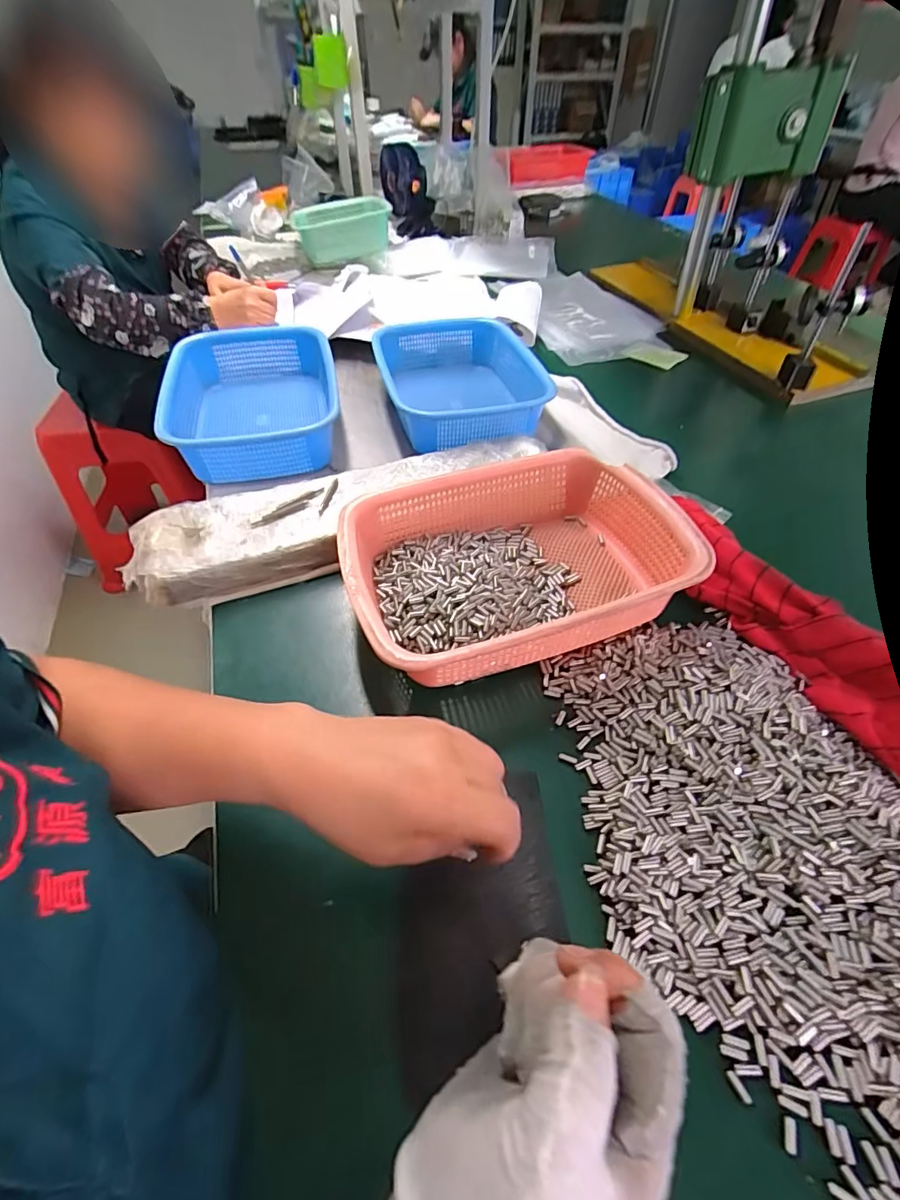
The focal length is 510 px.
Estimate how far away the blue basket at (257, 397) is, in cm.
67.7
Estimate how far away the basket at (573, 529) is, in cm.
47.1
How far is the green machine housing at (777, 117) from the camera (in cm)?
75.2
